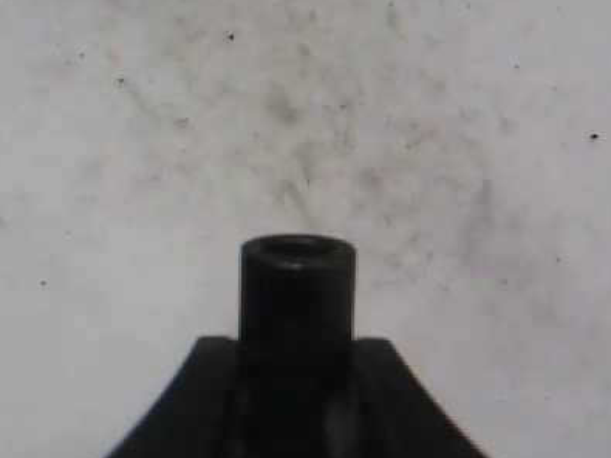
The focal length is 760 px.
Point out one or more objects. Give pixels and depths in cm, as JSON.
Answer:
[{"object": "black sleeve", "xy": [294, 294], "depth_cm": 10.9}]

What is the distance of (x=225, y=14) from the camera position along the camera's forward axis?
0.35 m

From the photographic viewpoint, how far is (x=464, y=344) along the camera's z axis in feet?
1.10

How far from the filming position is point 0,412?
0.29m

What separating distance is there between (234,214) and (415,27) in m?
0.13

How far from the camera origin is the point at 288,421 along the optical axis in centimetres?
11.2

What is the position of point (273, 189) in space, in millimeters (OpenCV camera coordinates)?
(-14, -18, 335)

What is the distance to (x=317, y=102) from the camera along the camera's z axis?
13.74 inches

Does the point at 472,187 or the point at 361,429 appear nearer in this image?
the point at 361,429

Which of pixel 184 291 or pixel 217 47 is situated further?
pixel 217 47

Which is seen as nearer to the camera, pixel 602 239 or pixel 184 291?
pixel 184 291

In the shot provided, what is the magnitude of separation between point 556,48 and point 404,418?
0.33 meters

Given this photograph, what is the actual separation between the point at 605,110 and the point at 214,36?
19.6 centimetres

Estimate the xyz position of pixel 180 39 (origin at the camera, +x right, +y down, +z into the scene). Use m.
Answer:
(-0.058, -0.087, 0.344)

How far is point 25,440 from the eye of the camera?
0.967ft

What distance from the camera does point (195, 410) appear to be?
92mm

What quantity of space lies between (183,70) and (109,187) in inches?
2.52

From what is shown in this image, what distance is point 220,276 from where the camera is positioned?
0.32 meters
